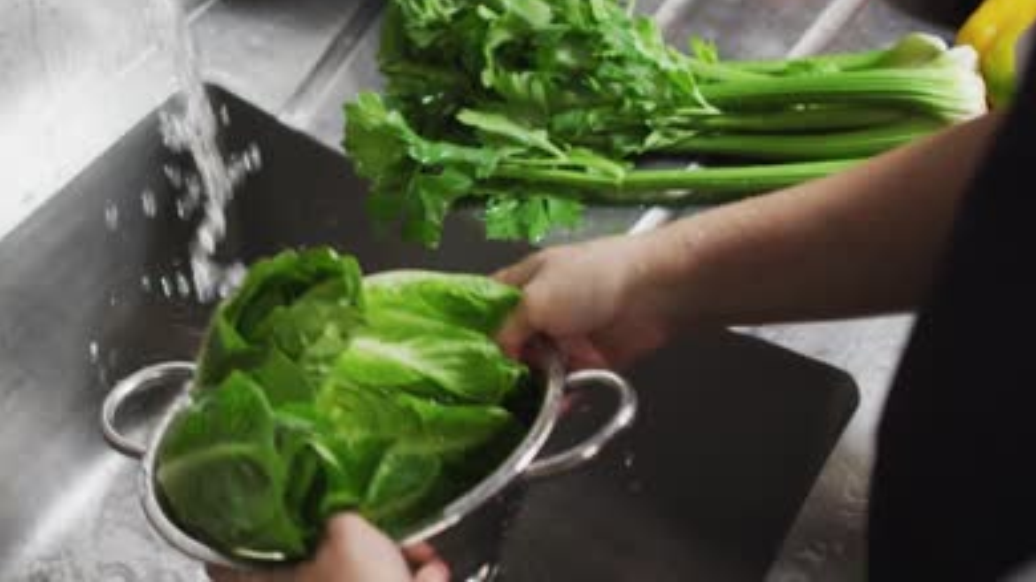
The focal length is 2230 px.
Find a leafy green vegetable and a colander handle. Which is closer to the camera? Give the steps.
Leafy green vegetable: at (606, 107), depth ≈ 140.3 cm
Colander handle: at (596, 437), depth ≈ 112.3 cm
Compare the depths: 112.3 < 140.3
Closer to the camera: colander handle
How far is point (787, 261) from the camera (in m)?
1.14
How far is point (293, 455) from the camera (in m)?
1.05
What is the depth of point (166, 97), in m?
1.50
